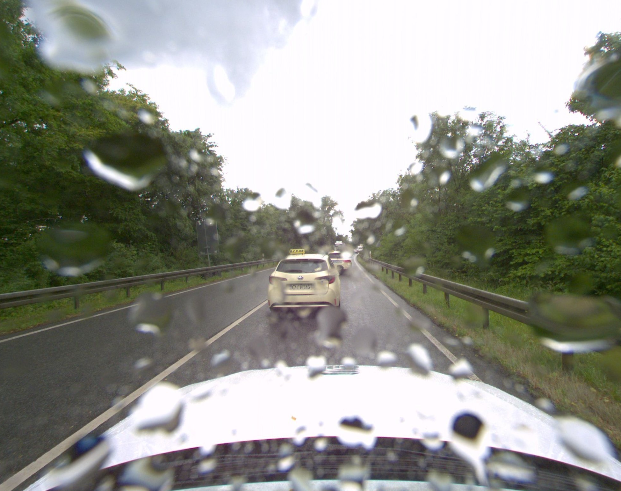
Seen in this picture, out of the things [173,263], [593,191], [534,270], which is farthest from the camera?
[173,263]

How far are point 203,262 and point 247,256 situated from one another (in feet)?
26.2

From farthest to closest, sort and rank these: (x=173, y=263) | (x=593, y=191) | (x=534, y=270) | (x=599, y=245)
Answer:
(x=173, y=263) > (x=534, y=270) > (x=593, y=191) > (x=599, y=245)

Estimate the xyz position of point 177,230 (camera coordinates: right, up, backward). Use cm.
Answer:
(-759, 81, -1835)

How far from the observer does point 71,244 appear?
13304 millimetres

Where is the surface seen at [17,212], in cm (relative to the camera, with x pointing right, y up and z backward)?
(-1245, 139, -1405)

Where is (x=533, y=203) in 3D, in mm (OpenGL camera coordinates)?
(7205, 1341, -9531)

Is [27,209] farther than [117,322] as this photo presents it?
Yes

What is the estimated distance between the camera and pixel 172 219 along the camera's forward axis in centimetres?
1799

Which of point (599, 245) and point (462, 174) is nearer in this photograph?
point (599, 245)

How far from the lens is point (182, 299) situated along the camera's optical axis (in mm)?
10506

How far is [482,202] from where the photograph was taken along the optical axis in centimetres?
1258

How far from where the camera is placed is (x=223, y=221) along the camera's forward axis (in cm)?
2693

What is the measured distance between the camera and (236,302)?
940 centimetres

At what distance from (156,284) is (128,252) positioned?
2.15 m

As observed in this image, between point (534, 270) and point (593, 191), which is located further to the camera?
point (534, 270)

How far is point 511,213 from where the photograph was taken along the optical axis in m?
9.89

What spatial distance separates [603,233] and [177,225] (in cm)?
1817

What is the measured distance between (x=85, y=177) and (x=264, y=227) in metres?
28.5

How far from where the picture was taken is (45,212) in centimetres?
1512

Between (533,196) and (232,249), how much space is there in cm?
2379

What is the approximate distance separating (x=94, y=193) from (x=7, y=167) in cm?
320

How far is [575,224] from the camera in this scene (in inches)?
336
